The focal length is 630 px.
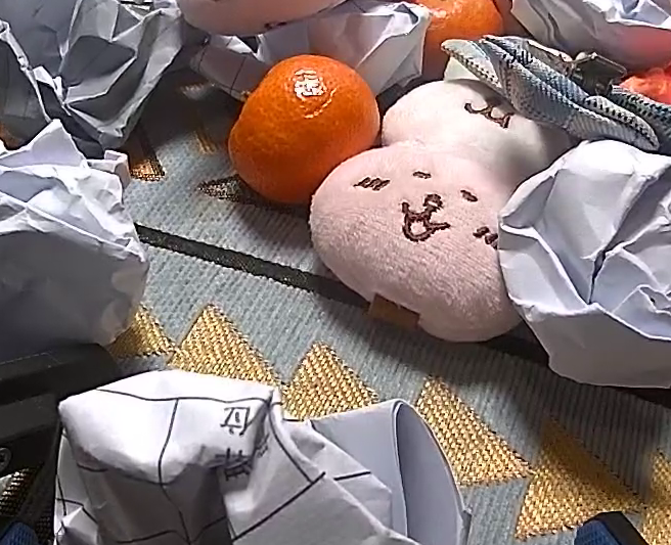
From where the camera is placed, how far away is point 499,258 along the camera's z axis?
0.124 m

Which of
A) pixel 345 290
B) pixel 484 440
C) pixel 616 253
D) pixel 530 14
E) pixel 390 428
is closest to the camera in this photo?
pixel 390 428

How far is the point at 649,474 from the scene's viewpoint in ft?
0.396

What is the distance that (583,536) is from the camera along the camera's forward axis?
0.103 metres

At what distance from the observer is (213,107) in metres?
0.204

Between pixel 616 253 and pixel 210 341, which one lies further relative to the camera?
pixel 210 341

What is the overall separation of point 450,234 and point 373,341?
32 mm

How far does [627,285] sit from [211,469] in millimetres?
79

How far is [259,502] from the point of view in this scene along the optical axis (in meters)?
0.066

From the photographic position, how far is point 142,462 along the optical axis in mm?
65

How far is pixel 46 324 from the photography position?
0.116 meters

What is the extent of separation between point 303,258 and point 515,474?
0.074 metres

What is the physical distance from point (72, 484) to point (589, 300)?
0.304ft

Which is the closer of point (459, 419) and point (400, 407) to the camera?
point (400, 407)

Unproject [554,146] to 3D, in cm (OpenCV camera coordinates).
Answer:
(5.3, -3.1, 14.6)

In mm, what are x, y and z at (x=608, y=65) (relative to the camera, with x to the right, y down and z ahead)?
(57, -44, 119)

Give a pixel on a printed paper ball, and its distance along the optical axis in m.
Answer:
(247,536), 0.066 m

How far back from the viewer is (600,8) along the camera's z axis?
0.507 ft
